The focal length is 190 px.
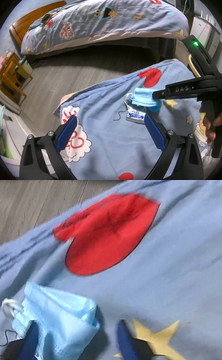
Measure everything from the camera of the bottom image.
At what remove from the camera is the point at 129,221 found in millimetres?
148

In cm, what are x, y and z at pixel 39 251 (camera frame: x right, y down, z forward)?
(-6.5, -1.7, 16.2)

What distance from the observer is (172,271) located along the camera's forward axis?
13.7 cm

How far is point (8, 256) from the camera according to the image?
0.178m

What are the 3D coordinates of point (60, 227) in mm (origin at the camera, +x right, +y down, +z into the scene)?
(-44, -39, 160)

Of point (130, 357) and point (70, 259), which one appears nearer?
point (130, 357)

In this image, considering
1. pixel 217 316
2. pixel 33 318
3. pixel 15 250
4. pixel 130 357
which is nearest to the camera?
pixel 130 357

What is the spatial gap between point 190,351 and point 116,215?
0.120 m

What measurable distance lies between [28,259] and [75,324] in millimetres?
85

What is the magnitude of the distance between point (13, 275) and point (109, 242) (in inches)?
3.97

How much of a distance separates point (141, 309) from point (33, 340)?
80mm

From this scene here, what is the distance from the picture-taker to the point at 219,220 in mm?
129

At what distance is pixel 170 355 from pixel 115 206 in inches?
4.86

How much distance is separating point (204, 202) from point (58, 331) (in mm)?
150

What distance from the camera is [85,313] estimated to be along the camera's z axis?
128 mm

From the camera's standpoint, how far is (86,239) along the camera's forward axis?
0.498 ft

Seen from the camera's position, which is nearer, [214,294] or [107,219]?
[214,294]

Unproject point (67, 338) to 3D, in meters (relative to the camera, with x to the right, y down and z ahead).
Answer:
(-0.027, 0.044, 0.113)

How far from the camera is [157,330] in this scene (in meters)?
0.132

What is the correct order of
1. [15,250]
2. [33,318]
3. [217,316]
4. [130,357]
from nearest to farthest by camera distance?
[130,357], [217,316], [33,318], [15,250]

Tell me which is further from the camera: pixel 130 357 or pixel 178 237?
pixel 178 237

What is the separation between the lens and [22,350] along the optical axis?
0.081 m

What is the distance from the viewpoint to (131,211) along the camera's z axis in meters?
0.147
